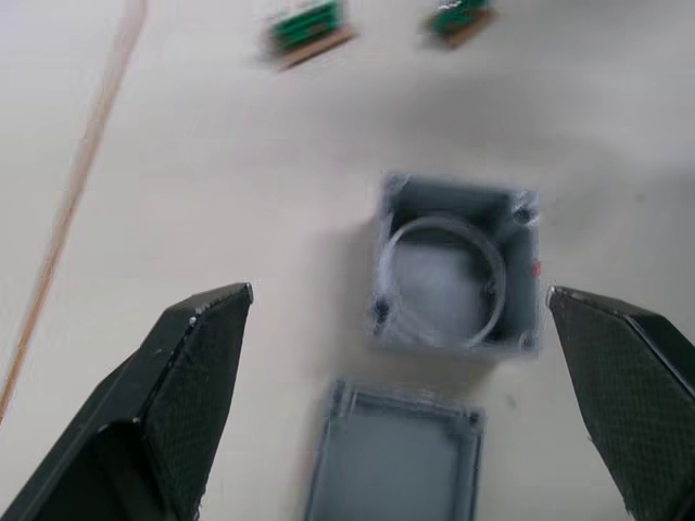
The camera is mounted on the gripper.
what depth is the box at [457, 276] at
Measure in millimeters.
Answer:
215 millimetres.
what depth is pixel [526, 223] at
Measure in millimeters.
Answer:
191 millimetres.
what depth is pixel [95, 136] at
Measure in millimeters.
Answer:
245 millimetres.
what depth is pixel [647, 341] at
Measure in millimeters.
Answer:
68 millimetres.
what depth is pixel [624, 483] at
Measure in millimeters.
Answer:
73 millimetres.
